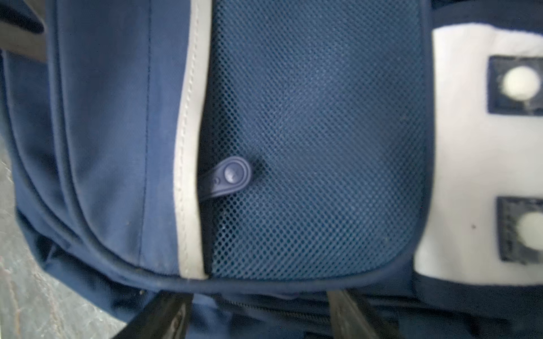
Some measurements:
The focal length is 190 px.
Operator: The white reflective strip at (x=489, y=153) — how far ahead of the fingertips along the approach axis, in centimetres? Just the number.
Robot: 1.4
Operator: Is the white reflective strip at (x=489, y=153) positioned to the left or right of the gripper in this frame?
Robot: right
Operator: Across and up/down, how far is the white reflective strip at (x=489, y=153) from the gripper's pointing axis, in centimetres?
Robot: right: 9.7 / up: 5.7
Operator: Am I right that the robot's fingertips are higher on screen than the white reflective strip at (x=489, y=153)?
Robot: no
